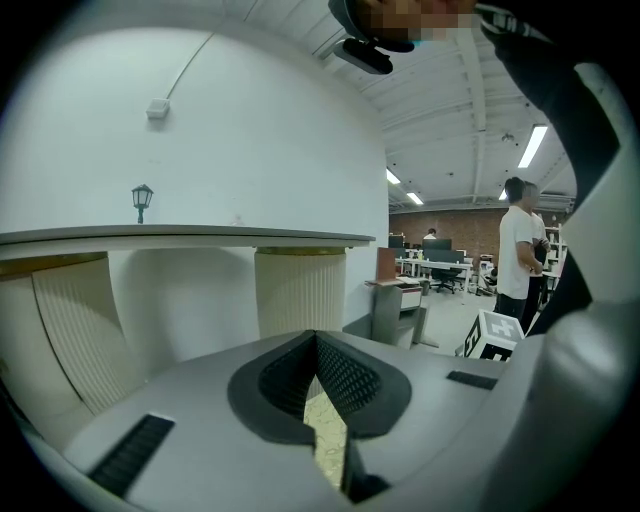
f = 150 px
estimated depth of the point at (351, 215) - 111.1 centimetres.
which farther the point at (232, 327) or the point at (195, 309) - The point at (232, 327).
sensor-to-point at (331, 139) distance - 92.6 centimetres.
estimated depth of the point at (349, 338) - 9.4 centimetres.
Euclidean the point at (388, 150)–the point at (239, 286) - 303.8 centimetres.
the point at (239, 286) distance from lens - 64.8 centimetres.
